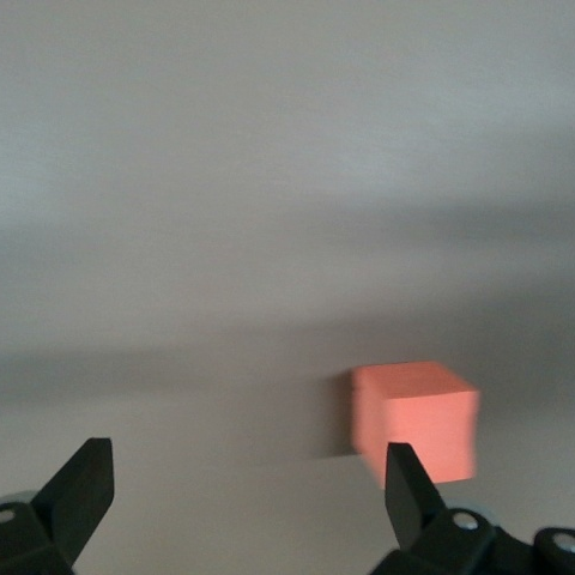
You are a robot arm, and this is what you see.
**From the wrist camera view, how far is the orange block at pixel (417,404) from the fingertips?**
It's 0.153 m.

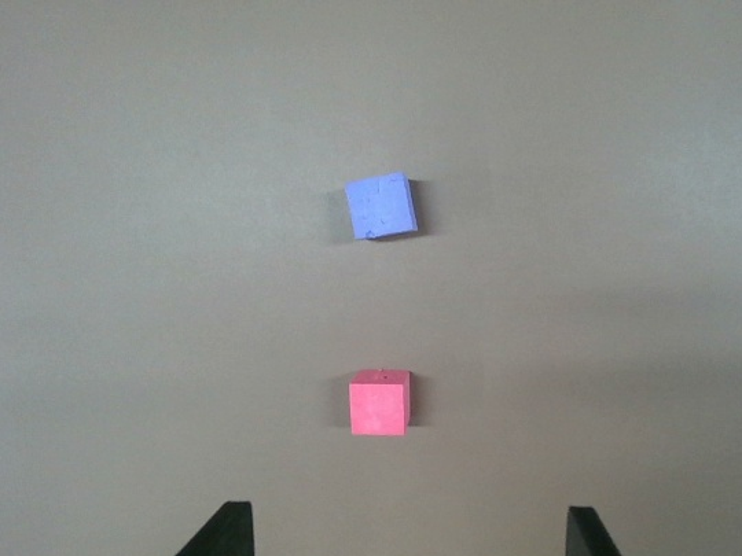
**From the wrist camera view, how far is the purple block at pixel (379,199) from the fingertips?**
It's 0.434 m.

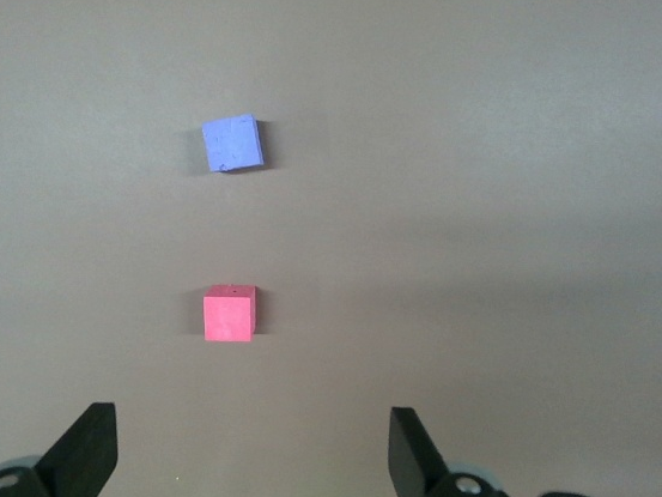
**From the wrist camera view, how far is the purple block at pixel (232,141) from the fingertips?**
It's 0.437 m.

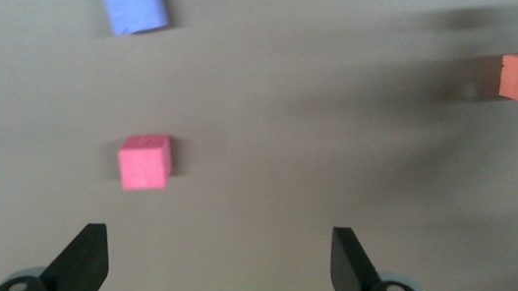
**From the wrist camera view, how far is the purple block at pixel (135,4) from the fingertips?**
It's 0.383 m.

